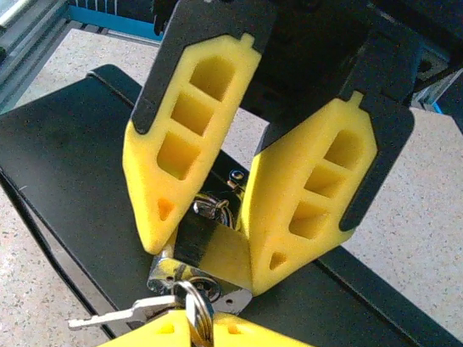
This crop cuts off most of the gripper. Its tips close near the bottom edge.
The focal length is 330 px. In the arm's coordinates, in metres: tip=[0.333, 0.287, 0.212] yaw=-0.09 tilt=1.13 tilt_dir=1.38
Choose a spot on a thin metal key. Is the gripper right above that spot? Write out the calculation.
Thin metal key: pixel (144, 309)
Where the gripper would land: (202, 330)
Offset right in the image ≈ -0.017 m
Offset up in the image ≈ 0.008 m
Image right, in the arm's axes = (cos(yaw), sin(yaw)) = (cos(-0.09), sin(-0.09)) = (0.996, -0.090)
Image up, in the arm's axes = (-sin(yaw), cos(yaw)) = (0.090, 0.996)
Move = offset right × image right + offset up × image up = -0.017 × (0.996, -0.090) + 0.008 × (0.090, 0.996) = (-0.016, 0.009) m
Goal = tip + move = (0.333, 0.287) + (-0.016, 0.009) = (0.317, 0.296) m
Length of the move = √((-0.016)² + 0.009²) = 0.018 m
Lined up (within 0.02 m)? 0.018 < 0.02, so yes
